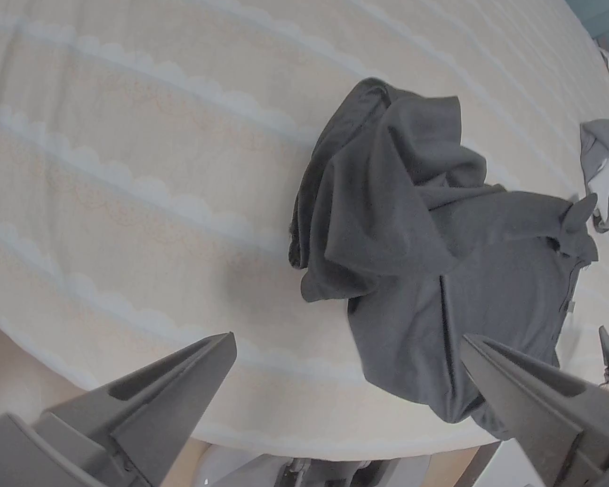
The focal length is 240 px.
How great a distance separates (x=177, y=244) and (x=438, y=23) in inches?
12.71

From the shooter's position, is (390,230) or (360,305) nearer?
(390,230)

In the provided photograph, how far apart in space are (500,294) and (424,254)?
0.185 metres

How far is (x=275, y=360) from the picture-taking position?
0.544ft

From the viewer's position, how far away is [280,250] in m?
0.162

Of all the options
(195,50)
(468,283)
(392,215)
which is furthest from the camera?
(468,283)

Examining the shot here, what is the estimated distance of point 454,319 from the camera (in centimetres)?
18.7

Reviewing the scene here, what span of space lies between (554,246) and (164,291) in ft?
1.396

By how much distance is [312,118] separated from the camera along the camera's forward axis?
16.0 centimetres

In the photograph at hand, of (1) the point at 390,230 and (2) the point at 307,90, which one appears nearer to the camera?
(1) the point at 390,230

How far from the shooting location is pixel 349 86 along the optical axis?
163 mm

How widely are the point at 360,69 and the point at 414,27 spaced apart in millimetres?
95

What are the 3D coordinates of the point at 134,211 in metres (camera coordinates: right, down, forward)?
(-0.108, -0.018, 0.141)

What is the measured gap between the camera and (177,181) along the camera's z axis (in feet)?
0.478

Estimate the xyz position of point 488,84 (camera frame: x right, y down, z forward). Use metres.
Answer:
(0.204, -0.179, 0.191)

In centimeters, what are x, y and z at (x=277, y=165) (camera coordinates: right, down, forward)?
(-1.8, -5.1, 15.8)

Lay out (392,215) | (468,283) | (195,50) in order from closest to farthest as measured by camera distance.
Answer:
(392,215)
(195,50)
(468,283)

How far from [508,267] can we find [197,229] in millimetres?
289

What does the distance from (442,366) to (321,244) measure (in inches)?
6.67

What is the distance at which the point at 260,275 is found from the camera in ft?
0.525

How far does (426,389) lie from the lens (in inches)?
7.36

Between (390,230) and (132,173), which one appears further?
(132,173)

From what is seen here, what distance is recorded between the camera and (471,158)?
148mm
